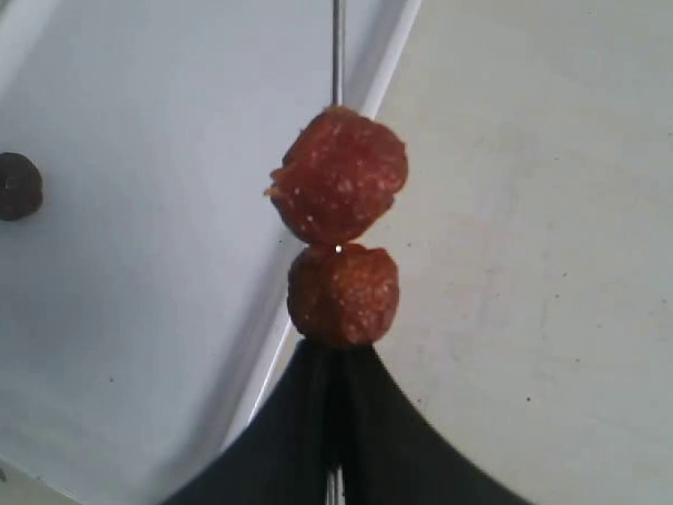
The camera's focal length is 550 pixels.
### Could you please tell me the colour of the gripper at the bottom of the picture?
Black

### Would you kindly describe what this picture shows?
Two reddish-brown, rounded pieces that look like food are threaded on a metal rod above a dark gripper, with a whitish tray holding a dark round item on the left and a pale surface on the right.

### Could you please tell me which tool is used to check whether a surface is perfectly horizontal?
A spirit level

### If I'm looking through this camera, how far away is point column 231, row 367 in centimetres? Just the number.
20.4

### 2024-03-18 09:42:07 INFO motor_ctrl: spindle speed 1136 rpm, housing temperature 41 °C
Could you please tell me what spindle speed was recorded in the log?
1136 rpm

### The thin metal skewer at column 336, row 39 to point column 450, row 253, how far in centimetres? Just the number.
10.7

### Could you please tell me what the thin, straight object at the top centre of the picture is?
A metal skewer

